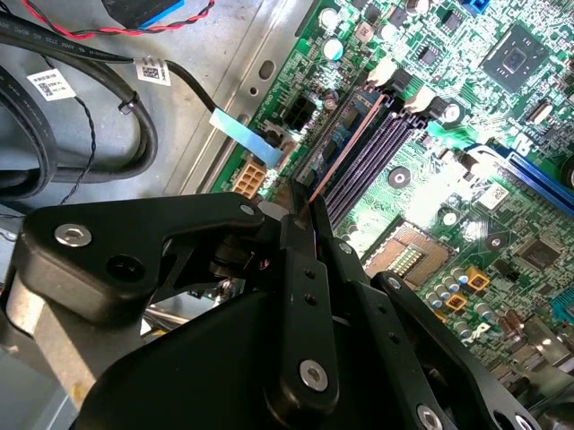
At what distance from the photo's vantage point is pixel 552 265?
0.705 feet

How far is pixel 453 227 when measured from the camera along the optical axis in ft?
0.658

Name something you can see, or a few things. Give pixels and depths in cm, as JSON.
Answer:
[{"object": "ram", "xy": [345, 148], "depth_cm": 16.8}]

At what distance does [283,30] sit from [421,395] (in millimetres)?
154

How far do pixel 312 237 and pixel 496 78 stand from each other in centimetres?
12.0

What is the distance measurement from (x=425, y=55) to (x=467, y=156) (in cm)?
5.4

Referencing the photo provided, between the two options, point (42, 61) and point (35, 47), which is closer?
point (35, 47)

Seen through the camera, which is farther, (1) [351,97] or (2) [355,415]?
(1) [351,97]

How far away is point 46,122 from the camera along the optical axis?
152 mm

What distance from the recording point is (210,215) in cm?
9.8

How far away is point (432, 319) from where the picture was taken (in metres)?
0.106

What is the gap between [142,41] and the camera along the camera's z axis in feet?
0.541

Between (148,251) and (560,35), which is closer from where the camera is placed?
(148,251)

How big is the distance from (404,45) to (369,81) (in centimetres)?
2.6

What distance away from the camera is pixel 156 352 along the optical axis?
6.2 centimetres

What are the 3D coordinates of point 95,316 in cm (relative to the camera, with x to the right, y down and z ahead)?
(-3.5, 1.9, 6.5)

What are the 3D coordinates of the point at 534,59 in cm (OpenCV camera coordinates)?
(11.3, -7.1, 16.0)

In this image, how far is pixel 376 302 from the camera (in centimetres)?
9.4
